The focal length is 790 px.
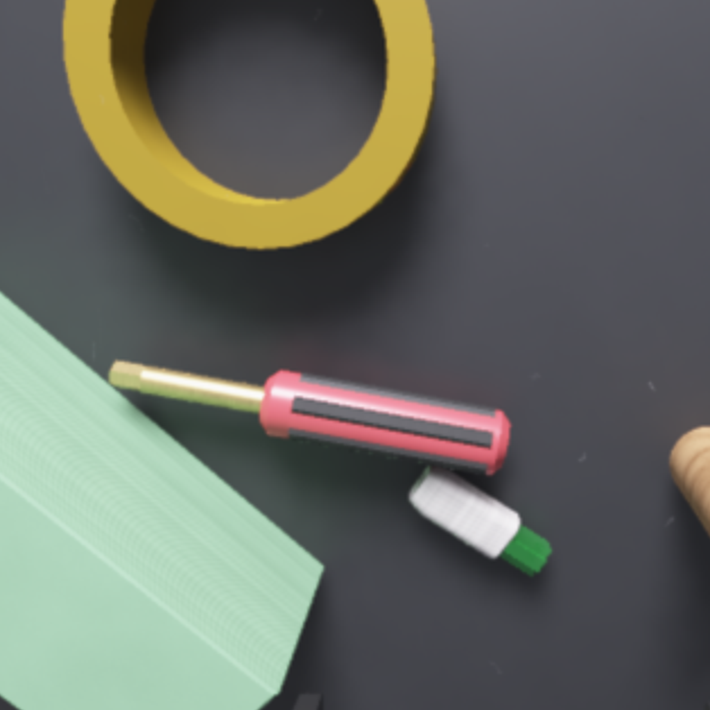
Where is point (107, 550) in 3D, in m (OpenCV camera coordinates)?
(-0.064, 0.051, 0.214)

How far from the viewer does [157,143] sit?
245 millimetres

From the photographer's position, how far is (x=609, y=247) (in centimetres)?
24.5

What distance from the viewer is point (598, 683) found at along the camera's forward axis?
282 mm

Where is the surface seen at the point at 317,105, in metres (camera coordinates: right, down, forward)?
(-0.011, -0.076, 0.248)

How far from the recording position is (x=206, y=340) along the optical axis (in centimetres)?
27.1

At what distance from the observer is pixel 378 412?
24.7cm

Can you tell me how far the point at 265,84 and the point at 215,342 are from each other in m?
0.08

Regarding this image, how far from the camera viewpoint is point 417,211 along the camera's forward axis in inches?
9.90

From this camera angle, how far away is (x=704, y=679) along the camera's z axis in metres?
0.28

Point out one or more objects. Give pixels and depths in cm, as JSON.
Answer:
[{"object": "plug", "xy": [478, 518], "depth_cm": 25.9}, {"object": "block", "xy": [44, 525], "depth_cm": 21.1}, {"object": "screwdriver", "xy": [344, 414], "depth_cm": 24.7}]

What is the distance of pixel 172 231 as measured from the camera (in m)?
0.26
